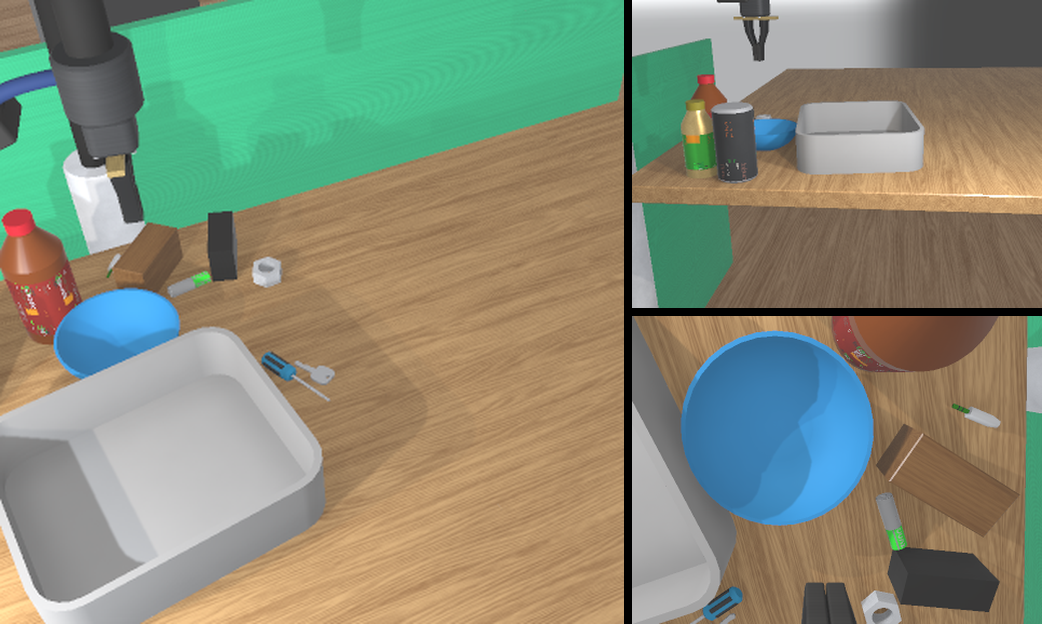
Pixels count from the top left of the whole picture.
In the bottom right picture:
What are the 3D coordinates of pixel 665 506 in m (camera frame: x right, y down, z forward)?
(-0.149, 0.032, 0.283)

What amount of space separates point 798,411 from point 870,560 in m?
0.150

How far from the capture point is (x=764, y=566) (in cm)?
31.0

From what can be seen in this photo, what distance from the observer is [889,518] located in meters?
0.294

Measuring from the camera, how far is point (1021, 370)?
288 mm

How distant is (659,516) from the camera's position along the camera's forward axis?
0.933 ft

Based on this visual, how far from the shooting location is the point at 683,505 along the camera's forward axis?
8.60 inches

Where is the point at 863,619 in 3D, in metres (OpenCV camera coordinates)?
(0.026, 0.149, 0.336)

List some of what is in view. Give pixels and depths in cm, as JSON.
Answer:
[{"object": "nut", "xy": [883, 618], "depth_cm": 32.9}, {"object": "bowl", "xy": [777, 427], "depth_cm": 27.5}, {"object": "block", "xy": [945, 480], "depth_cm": 25.4}, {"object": "battery", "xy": [891, 520], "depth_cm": 29.5}, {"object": "screwdriver", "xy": [716, 606], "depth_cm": 29.8}, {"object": "plug", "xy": [979, 416], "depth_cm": 28.4}]

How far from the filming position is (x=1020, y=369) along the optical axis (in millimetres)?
287

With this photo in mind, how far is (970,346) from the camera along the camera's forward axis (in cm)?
16.9

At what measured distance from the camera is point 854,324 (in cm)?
16.8
